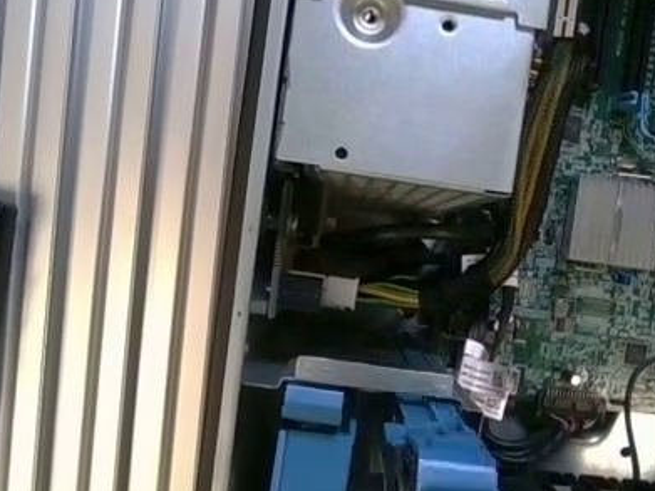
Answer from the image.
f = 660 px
The depth gap between the surface at <469, 312> and the farther surface at <647, 418> is 5.6 cm.
From the surface at <242, 46> to the surface at <329, 25> it is 18.5 cm.
Of the pair the surface at <329, 25> and the surface at <242, 46>, the one farther out is the surface at <242, 46>.
As the crow flies, the surface at <180, 89> to the surface at <647, 418> is 29.6 cm.
The segment joining the surface at <350, 59> and the surface at <469, 312> has a length of 13.5 cm.
